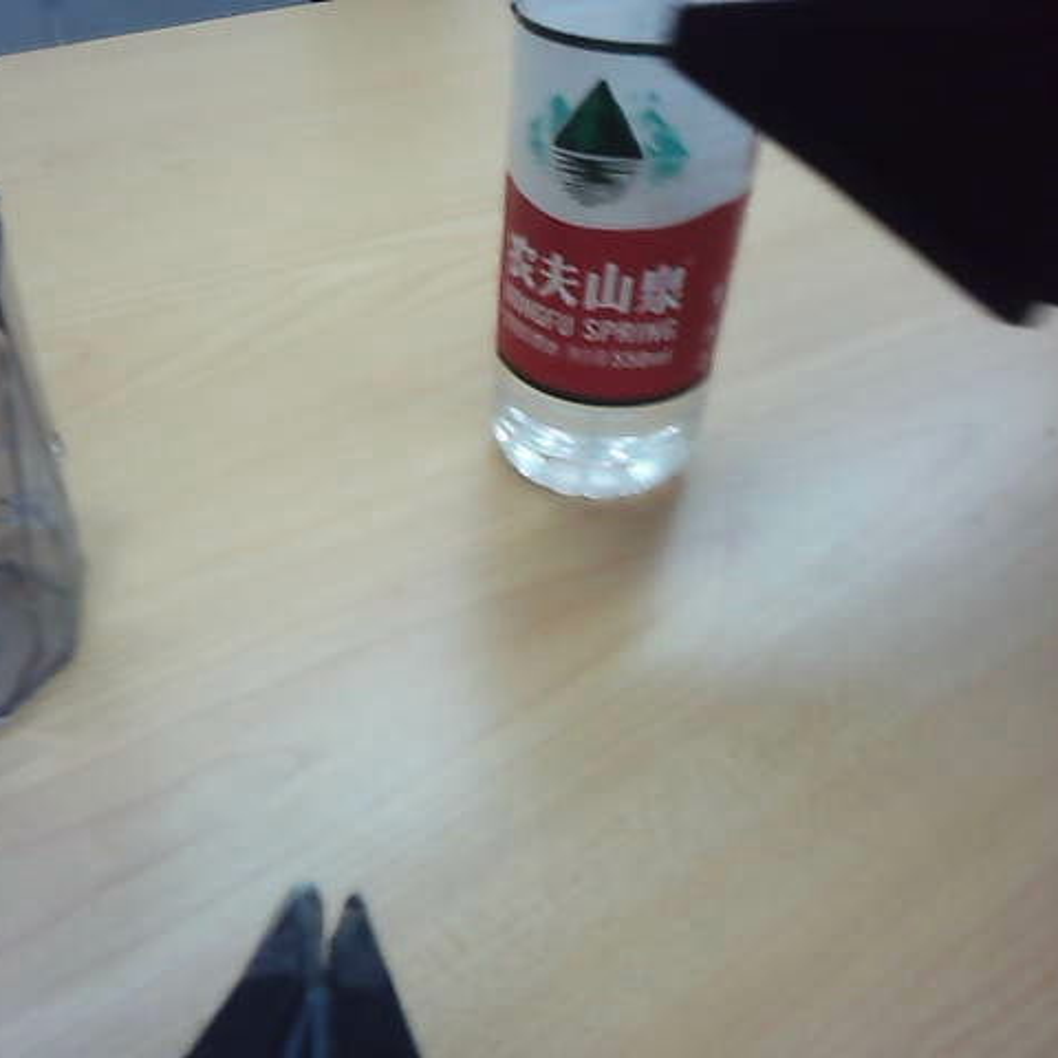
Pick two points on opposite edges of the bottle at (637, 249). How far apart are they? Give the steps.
Physical size ≈ 5.8 cm
Opposite edges: (504, 242), (732, 254)
Apparent size = √((732 − 504)² + (254 − 242)²) = 228 px
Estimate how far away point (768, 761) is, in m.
0.230
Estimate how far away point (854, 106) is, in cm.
18.7
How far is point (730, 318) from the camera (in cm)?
38.1
